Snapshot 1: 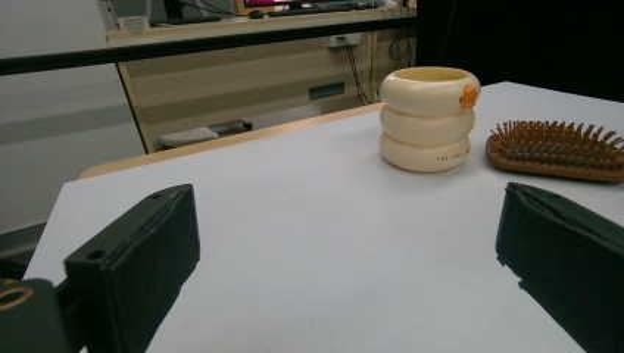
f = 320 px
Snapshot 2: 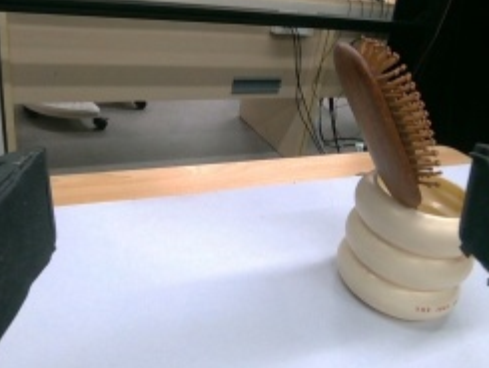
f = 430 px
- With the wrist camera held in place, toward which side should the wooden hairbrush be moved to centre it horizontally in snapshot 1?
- Left
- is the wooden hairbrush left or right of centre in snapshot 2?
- Right
